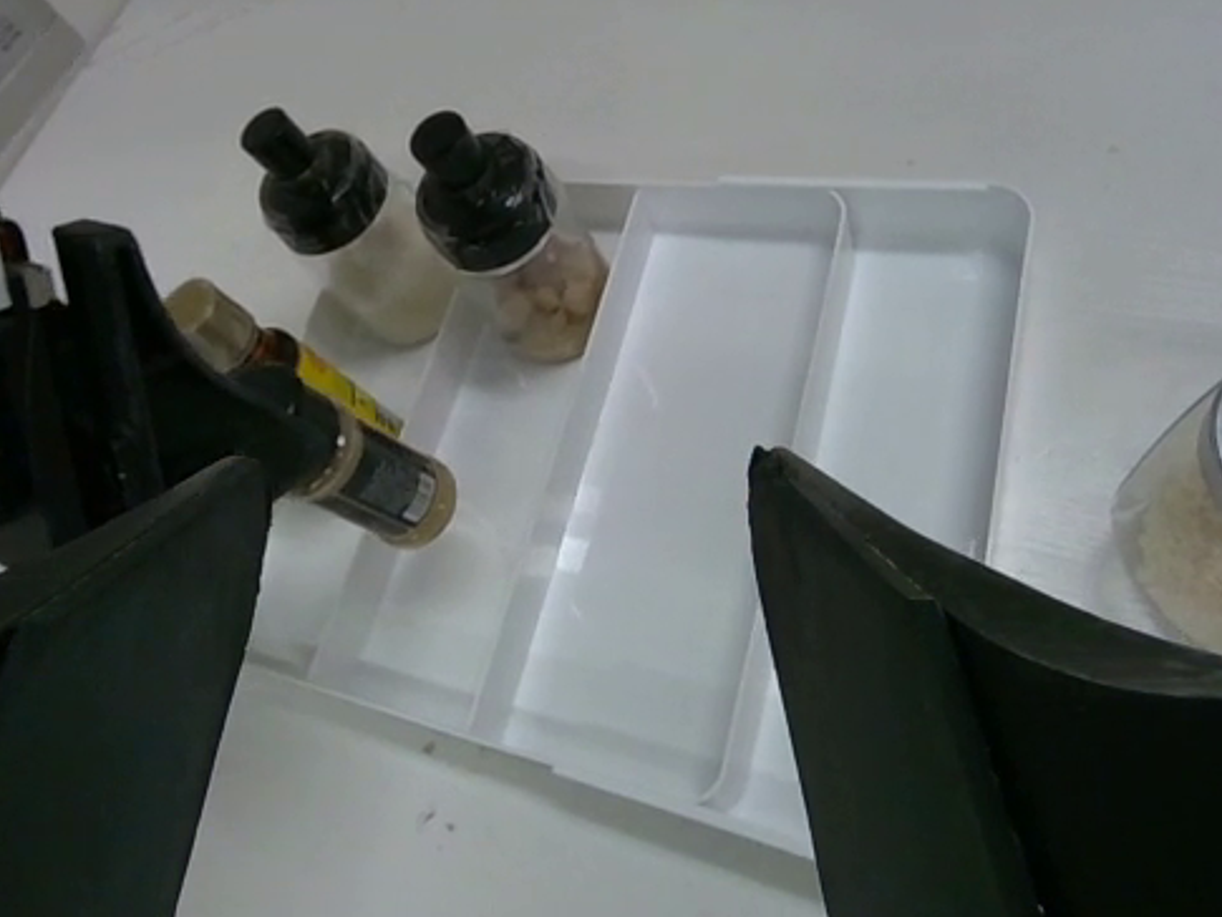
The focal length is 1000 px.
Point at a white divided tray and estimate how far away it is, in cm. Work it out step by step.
Location: (578, 628)
Opposite edges: (583, 778), (694, 186)
Size in pixels = √((694 - 583)² + (778 - 186)²) = 602 px
Physical size ≈ 26.7 cm
Depth = focal length × physical size / size in pixels = 1000 × 26.7 / 602 = 44.4 cm
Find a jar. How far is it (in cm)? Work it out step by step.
Location: (495, 212)
Opposite edges: (460, 268), (562, 194)
Size in pixels = √((562 - 460)² + (268 - 194)²) = 126 px
Physical size ≈ 5.3 cm
Depth = focal length × physical size / size in pixels = 1000 × 5.3 / 126 = 42.1 cm
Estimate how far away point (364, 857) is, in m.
0.408
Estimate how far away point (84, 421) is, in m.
0.241
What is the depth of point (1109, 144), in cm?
44.3
